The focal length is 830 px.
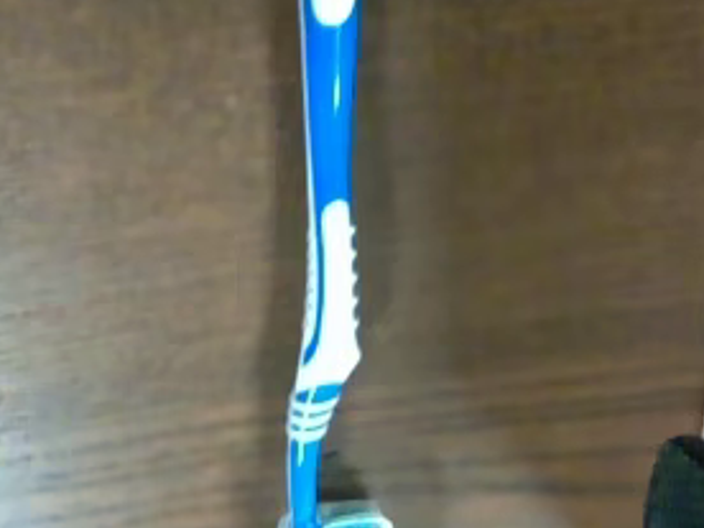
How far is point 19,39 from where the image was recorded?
0.453 feet

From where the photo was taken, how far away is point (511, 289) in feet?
0.541

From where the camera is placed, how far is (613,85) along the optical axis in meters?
0.148

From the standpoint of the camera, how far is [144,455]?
0.179 meters

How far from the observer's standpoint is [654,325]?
17.1 centimetres

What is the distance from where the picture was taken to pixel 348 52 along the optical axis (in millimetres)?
133

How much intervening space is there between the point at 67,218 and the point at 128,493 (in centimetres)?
6.6

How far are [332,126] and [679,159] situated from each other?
6.5cm

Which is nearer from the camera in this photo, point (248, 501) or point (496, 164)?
point (496, 164)

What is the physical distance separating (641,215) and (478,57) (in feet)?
0.145

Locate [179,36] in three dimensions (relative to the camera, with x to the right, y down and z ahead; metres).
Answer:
(-0.030, -0.040, 0.139)

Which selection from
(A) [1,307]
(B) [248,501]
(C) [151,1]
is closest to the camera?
(C) [151,1]

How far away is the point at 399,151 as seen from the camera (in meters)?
0.151

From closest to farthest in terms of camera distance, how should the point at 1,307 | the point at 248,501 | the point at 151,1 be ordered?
the point at 151,1 → the point at 1,307 → the point at 248,501

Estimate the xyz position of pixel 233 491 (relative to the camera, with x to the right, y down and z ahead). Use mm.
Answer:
(-26, 49, 184)

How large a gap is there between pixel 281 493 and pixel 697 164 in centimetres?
10.8

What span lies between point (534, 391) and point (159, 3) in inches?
4.20

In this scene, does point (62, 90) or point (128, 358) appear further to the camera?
point (128, 358)

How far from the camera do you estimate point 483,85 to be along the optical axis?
14.6cm

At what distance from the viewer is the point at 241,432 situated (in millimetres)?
177

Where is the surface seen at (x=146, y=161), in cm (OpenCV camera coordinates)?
(-3.8, -1.9, 14.9)

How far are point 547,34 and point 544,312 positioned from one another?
0.055 m

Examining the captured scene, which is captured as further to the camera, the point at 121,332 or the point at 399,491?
the point at 399,491
